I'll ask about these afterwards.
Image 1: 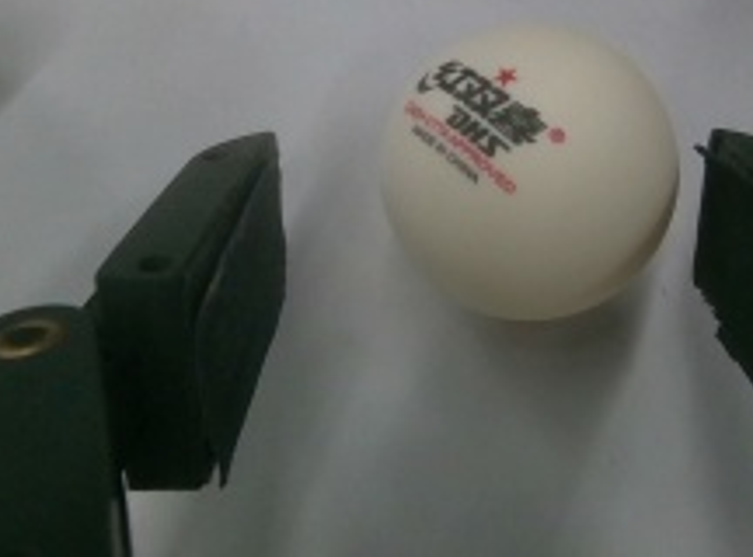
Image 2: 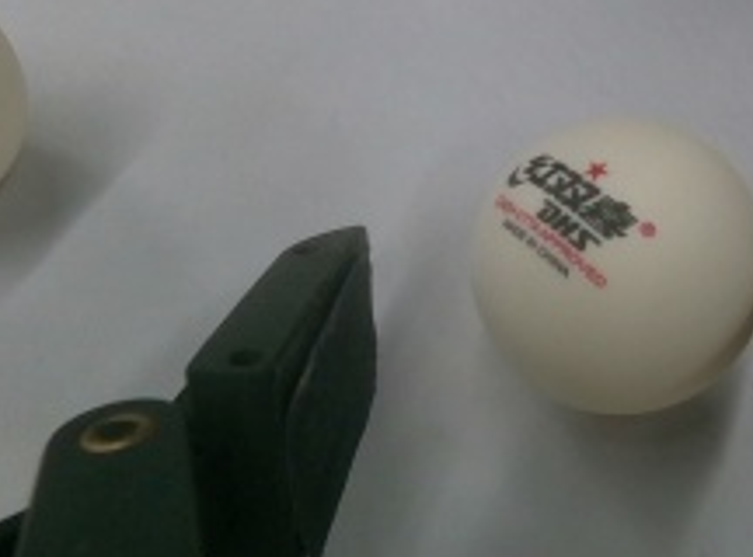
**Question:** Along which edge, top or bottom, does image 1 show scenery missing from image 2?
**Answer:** Bottom

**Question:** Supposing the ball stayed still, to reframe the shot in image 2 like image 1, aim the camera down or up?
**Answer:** Down

